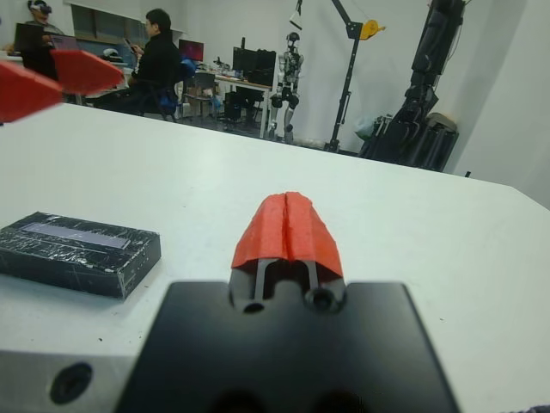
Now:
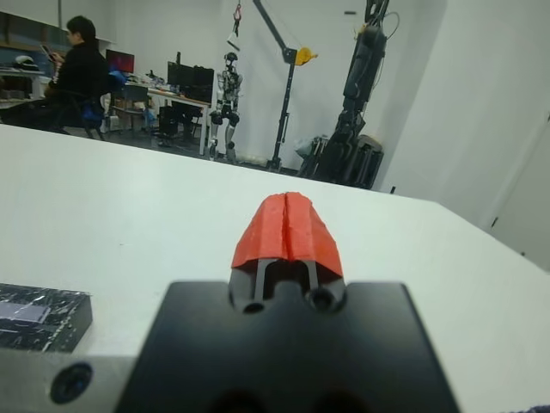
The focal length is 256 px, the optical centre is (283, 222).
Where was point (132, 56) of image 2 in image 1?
[202, 44]
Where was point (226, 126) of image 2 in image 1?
[285, 109]
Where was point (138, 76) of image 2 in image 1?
[207, 63]
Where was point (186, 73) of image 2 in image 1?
[249, 57]
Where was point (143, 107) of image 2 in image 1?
[210, 94]
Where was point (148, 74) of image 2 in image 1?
[215, 61]
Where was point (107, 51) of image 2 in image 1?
[180, 41]
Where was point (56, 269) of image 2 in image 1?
[136, 218]
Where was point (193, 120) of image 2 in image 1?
[255, 104]
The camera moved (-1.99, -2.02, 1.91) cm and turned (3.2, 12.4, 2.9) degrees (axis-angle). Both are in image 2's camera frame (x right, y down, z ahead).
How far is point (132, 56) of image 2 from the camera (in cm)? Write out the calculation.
Same point in image 1: (202, 44)
Lens distortion: small
With the camera's turn undone = (202, 44) rotated by (-3.2, -12.4, -2.9) degrees = (131, 54)
Shift in y = 54 − 56 = -2 px, too small to triangulate
Depth ≈ 297.7 cm
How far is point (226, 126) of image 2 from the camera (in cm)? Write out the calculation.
Same point in image 1: (285, 109)
Lens distortion: small
With the camera's turn undone = (285, 109) rotated by (-3.2, -12.4, -2.9) degrees = (224, 125)
Shift in x = 224 − 226 = -2 px, too small to triangulate
Depth ≈ 259.6 cm
